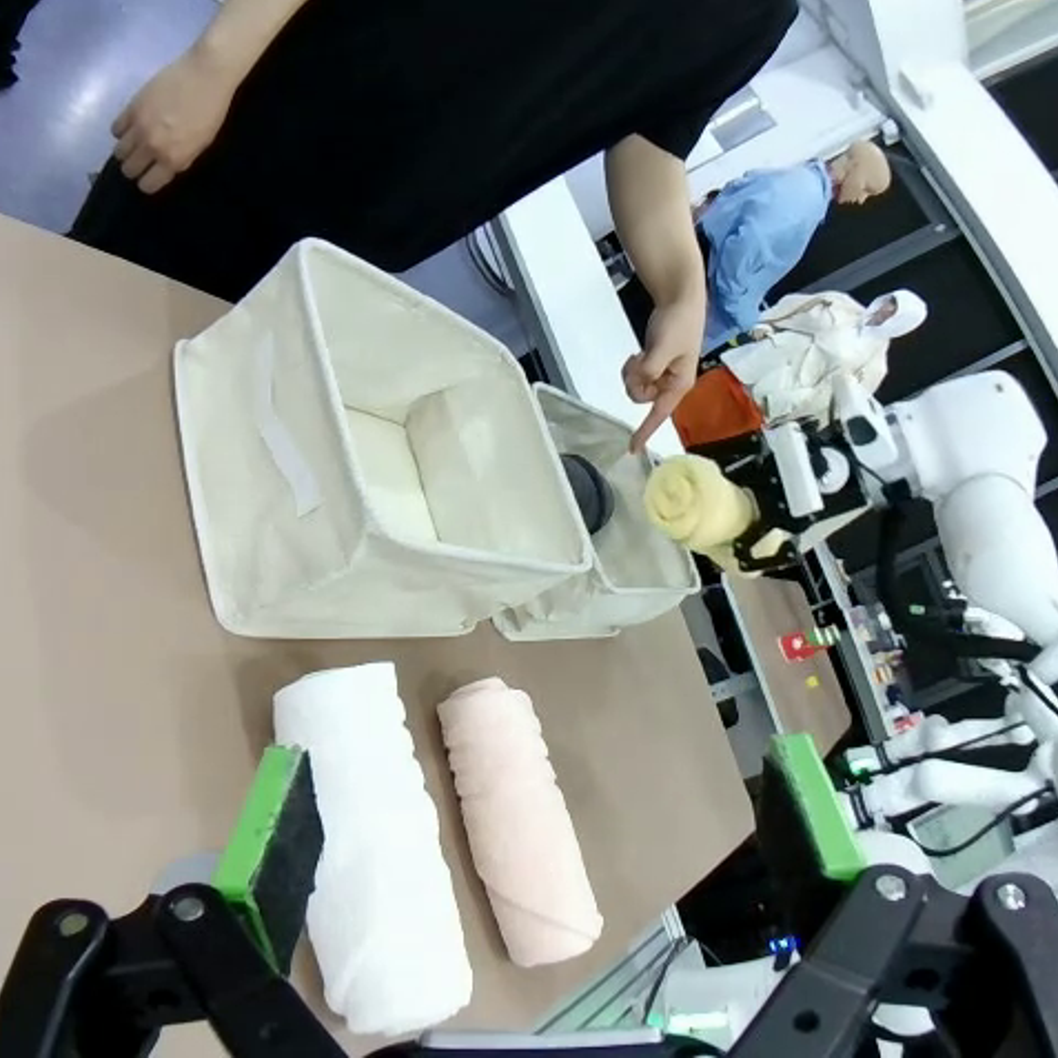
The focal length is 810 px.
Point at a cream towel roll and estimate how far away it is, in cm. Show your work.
Position in the image: (526, 857)
Opposite edges: (468, 837), (566, 806)
Size in pixels = √((566 − 468)² + (837 − 806)²) = 103 px
Actual size ≈ 7.4 cm
Distance from the camera = focal length × actual size / size in pixels = 810 × 7.4 / 103 = 58.2 cm
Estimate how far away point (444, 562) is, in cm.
47.4
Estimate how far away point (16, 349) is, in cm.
39.8
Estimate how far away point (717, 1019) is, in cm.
89.2
